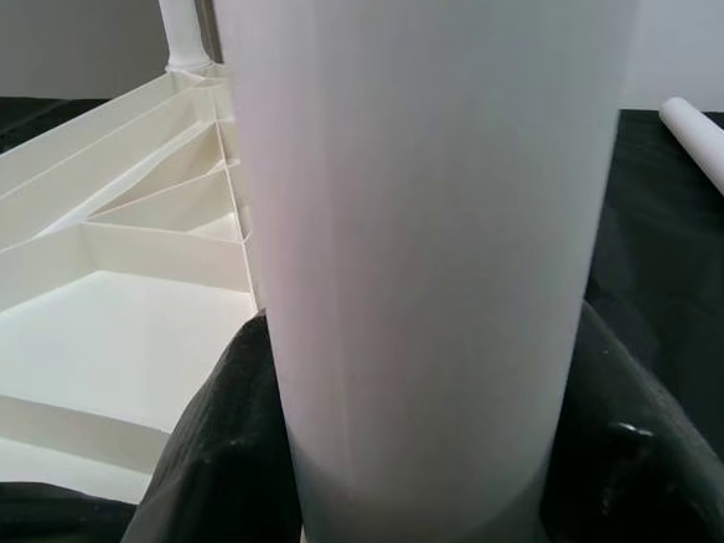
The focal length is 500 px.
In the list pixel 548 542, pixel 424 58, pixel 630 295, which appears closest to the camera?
pixel 424 58

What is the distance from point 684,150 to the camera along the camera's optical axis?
1.533ft

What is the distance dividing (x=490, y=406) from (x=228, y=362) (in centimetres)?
3.5

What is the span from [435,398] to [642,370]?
0.028 meters

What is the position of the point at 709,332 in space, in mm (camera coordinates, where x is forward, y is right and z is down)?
(266, 184, 33)

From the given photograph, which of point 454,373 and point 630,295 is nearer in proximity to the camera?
point 454,373

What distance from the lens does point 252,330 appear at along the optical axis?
0.074 metres

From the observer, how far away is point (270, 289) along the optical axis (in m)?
0.055

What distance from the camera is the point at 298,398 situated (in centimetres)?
5.7

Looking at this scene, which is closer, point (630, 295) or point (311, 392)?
point (311, 392)

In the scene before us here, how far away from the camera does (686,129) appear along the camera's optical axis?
43.5cm

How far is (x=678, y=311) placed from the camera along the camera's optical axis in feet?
0.920

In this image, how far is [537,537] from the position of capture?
0.216 ft

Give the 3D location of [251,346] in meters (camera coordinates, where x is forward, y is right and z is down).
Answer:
(0.070, -0.015, 0.010)

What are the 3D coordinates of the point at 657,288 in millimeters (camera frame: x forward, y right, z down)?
(299, 176, 10)

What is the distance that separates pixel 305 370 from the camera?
55 millimetres

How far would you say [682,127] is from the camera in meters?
0.441

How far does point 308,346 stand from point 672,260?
0.337 meters

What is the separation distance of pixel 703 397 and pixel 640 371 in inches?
8.52

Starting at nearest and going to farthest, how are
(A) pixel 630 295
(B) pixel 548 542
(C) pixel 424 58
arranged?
(C) pixel 424 58
(B) pixel 548 542
(A) pixel 630 295

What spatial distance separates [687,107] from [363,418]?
51.4 centimetres
